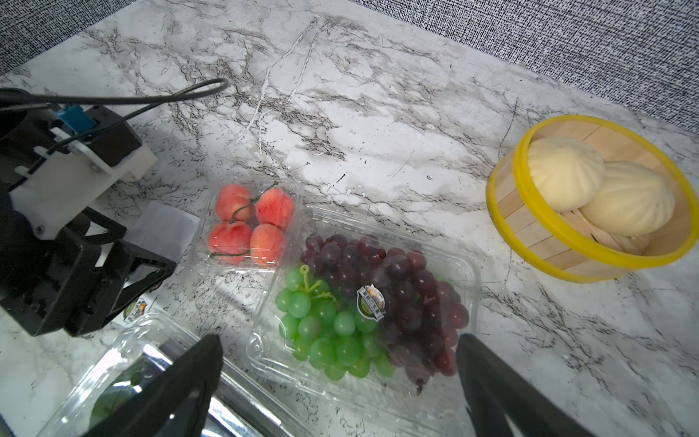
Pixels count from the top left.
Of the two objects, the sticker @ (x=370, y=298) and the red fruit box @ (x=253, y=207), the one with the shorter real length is the sticker.
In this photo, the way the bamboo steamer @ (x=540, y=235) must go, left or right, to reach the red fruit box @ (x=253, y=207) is left.
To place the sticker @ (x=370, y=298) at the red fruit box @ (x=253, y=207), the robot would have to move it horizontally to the left in the image.
